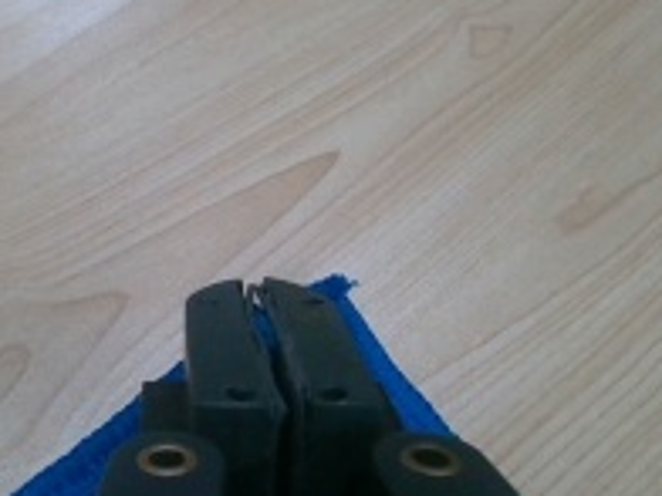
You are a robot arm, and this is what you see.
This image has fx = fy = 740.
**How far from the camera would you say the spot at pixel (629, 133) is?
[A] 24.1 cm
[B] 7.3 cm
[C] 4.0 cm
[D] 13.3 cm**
[A] 24.1 cm

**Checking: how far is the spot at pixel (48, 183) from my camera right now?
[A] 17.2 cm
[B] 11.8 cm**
[A] 17.2 cm

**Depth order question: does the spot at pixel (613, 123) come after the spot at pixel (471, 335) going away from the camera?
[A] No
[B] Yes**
[B] Yes

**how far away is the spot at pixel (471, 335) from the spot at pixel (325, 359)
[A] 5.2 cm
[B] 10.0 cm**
[B] 10.0 cm

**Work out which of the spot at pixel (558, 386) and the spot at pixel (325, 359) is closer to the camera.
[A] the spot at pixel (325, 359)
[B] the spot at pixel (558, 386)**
[A] the spot at pixel (325, 359)

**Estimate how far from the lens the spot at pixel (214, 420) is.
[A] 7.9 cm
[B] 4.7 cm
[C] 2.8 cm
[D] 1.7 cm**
[A] 7.9 cm

